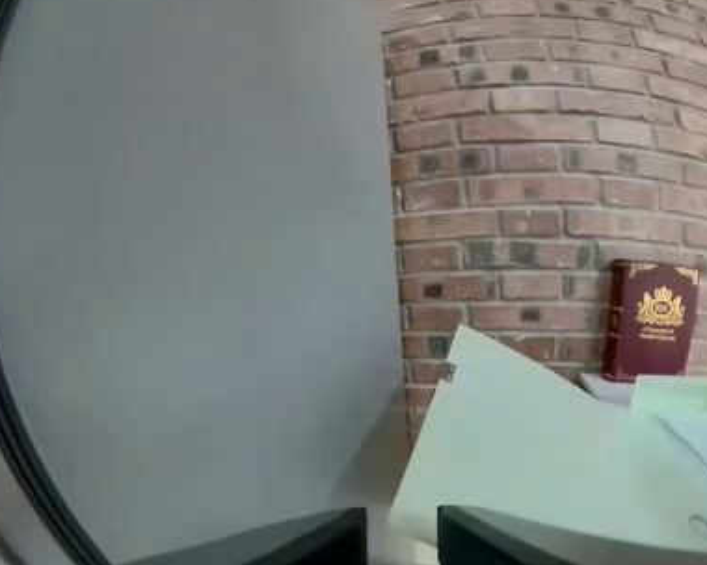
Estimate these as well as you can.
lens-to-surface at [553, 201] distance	434 millimeters
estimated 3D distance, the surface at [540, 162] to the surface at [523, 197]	73 millimeters
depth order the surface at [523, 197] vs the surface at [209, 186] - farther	the surface at [523, 197]
